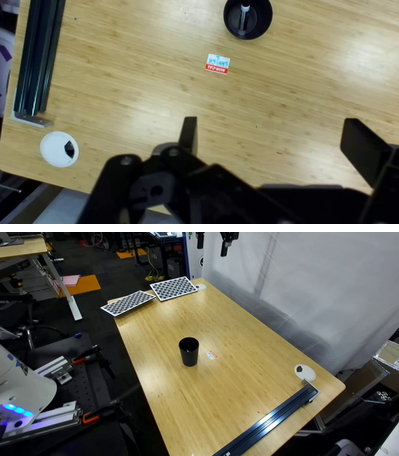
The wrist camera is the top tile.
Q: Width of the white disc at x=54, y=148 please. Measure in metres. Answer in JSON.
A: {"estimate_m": 0.096}
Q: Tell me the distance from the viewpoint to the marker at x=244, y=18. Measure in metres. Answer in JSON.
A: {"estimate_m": 0.534}
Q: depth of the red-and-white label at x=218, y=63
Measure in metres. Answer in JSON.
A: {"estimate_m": 0.621}
